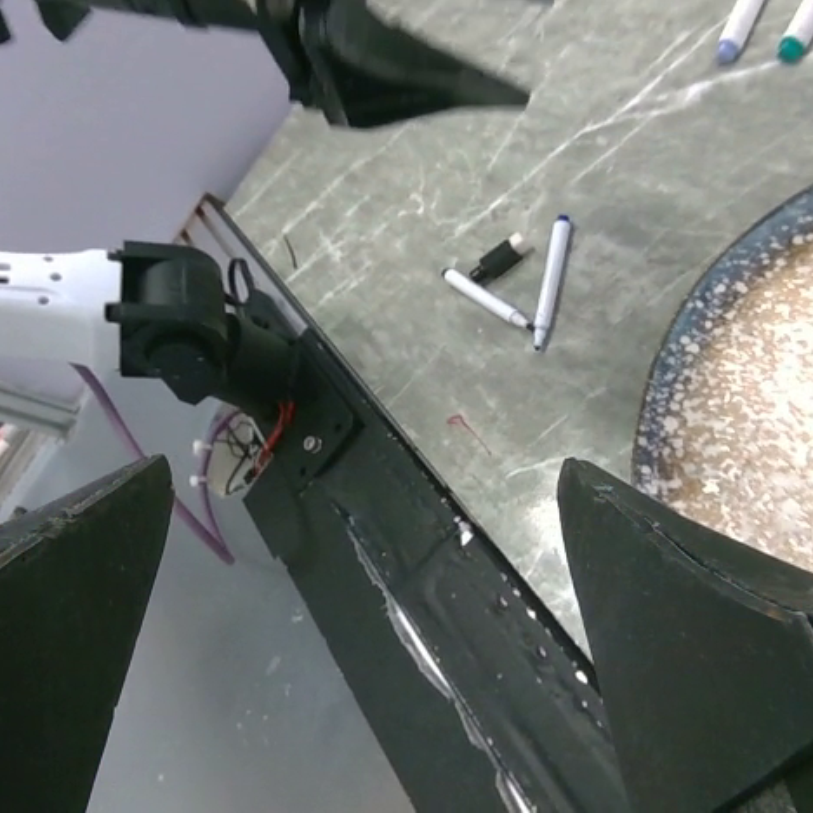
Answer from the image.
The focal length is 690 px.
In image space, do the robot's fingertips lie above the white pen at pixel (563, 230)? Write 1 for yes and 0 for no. 0
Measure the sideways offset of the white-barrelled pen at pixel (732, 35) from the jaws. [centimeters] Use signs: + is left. -19.3
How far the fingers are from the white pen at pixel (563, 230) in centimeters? 30.2
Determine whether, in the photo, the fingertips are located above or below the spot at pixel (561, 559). above
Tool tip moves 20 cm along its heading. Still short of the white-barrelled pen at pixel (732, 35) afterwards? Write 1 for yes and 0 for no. 1
